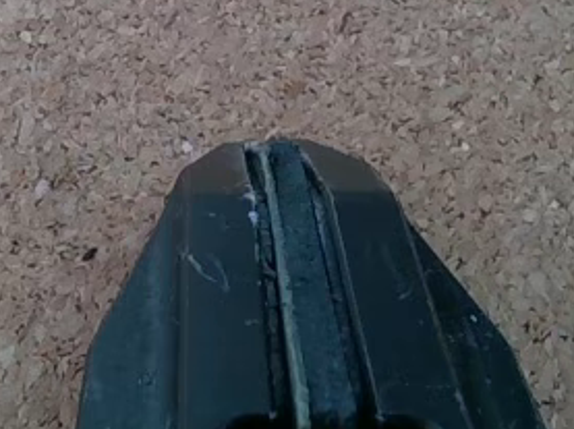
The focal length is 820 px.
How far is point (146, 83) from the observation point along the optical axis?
113 millimetres

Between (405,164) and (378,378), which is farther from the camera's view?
(405,164)

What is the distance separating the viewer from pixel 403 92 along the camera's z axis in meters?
0.12

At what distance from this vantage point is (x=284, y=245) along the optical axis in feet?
0.24

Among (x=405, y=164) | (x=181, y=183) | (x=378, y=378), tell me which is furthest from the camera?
(x=405, y=164)

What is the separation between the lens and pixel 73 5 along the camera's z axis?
117 mm

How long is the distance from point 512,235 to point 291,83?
0.04m

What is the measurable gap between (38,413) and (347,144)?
5.2cm

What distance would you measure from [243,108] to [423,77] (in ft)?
0.09

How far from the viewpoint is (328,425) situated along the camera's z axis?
2.44 inches

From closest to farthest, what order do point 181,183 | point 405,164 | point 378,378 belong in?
point 378,378
point 181,183
point 405,164

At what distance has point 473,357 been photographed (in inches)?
2.68

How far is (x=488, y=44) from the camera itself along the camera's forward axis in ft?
0.39

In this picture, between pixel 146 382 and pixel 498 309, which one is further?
pixel 498 309

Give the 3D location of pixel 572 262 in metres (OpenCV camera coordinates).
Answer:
(0.035, 0.006, 0.107)

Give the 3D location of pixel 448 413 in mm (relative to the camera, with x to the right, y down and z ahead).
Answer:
(11, 14, 62)

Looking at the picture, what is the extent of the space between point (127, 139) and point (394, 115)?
3.7 centimetres

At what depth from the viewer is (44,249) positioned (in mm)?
101

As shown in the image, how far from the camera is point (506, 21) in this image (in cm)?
12.2

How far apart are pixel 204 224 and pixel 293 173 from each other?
0.01 metres

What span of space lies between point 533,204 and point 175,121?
0.05 metres

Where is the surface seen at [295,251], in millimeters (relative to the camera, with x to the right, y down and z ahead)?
(1, 3, 73)
